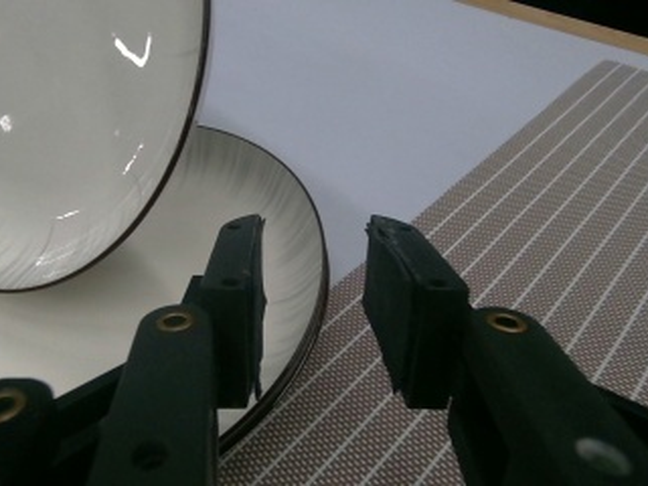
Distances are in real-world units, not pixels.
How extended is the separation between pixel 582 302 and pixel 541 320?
23mm

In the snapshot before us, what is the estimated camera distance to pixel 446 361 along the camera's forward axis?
0.261 ft

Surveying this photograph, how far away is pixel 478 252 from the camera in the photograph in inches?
8.81

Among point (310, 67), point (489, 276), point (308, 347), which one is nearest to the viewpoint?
point (308, 347)

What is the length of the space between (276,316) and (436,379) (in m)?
0.104

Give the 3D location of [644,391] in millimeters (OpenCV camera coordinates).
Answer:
(121, 57, 179)

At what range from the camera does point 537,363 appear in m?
0.064

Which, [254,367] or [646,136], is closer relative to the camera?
[254,367]

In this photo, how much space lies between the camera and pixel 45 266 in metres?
0.164

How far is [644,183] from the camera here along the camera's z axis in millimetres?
265

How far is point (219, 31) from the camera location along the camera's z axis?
0.384m

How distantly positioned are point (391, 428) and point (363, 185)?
0.444 feet

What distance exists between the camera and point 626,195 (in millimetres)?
257

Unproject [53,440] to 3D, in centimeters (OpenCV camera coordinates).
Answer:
(-3.6, 2.6, 5.5)

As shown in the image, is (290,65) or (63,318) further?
(290,65)

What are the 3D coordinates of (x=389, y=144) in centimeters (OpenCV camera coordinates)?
(4.0, -6.2, 28.1)

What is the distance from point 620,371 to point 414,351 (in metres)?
0.149

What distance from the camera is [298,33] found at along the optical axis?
0.388 m

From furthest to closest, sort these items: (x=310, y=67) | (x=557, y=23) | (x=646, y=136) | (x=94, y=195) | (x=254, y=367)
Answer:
(x=557, y=23) > (x=310, y=67) > (x=646, y=136) > (x=94, y=195) > (x=254, y=367)

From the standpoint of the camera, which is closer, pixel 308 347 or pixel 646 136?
pixel 308 347

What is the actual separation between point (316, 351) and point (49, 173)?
0.437 feet

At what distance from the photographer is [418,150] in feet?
0.913

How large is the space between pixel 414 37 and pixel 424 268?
0.362m
